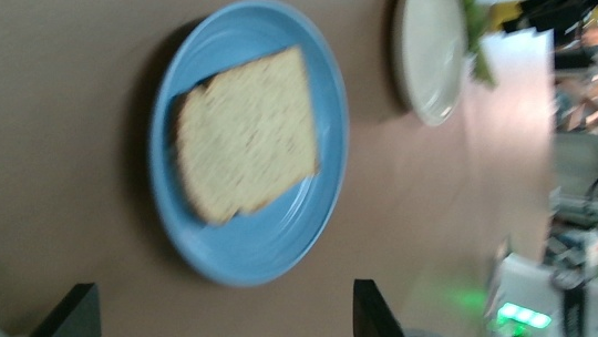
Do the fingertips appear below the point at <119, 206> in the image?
yes
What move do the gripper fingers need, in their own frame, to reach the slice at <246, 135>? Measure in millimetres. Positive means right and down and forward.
[3, -46, 134]
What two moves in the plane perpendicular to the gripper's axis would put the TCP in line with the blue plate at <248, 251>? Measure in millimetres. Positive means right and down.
[4, 44]
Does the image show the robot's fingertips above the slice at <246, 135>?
no
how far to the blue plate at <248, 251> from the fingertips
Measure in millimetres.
163
